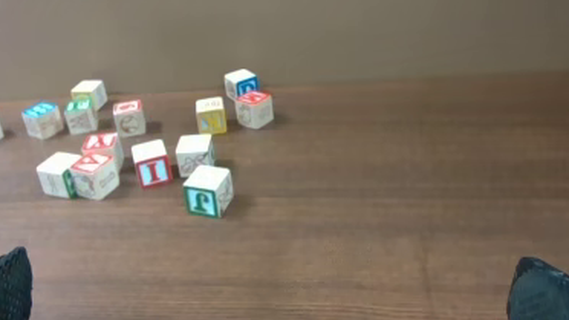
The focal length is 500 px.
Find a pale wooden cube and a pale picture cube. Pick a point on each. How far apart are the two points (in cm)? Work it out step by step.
Pale wooden cube: pixel (195, 147), depth ≈ 45.7 cm
Pale picture cube: pixel (55, 178), depth ≈ 44.1 cm
Gap in the image plane ≈ 12.5 cm
Depth gap = 45.7 - 44.1 = 1.6 cm
Total distance = √(gap in the image plane² + depth gap²) = √(12.5² + 1.6²) = 12.6 cm
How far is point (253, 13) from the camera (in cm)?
60.6
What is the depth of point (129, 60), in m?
0.646
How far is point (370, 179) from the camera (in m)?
0.437
